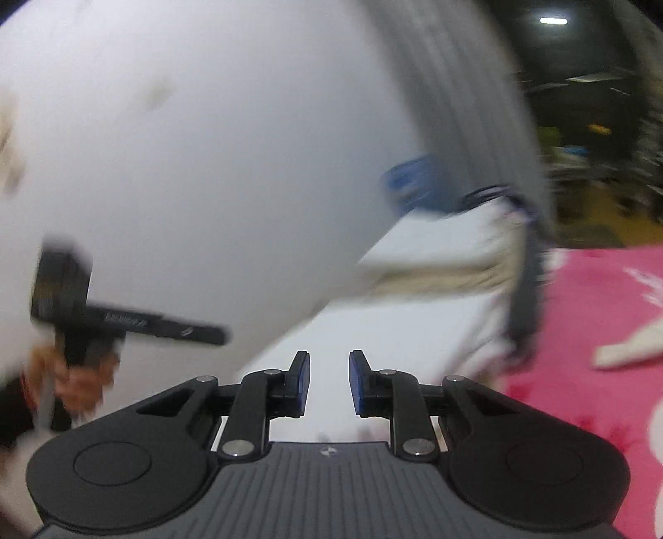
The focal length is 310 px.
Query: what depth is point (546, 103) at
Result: Roughly 1821 mm
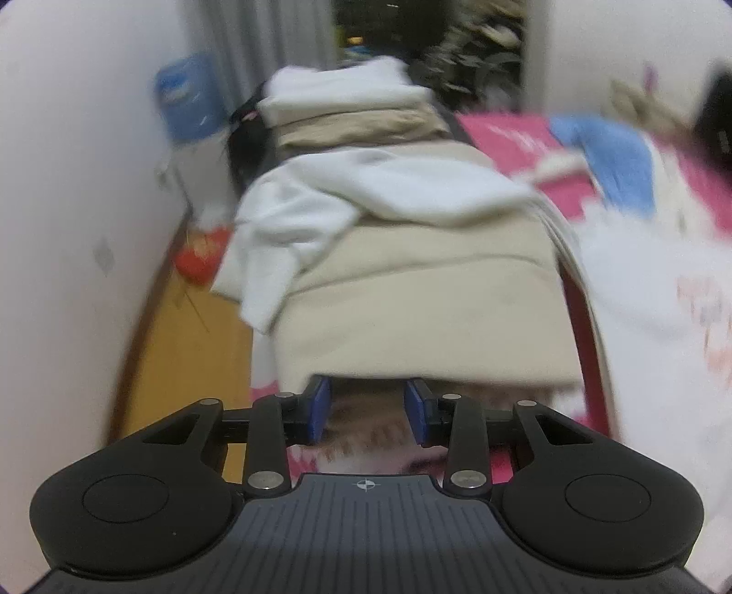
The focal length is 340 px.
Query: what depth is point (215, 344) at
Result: Roughly 1043 mm
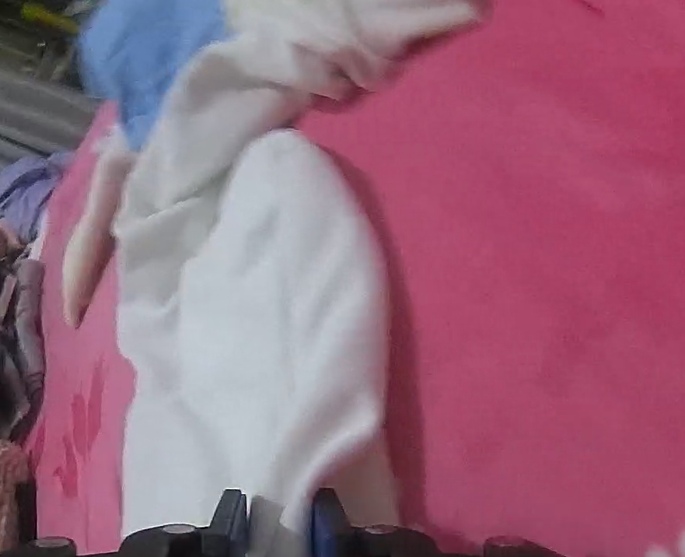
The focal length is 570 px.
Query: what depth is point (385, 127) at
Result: Roughly 244 mm
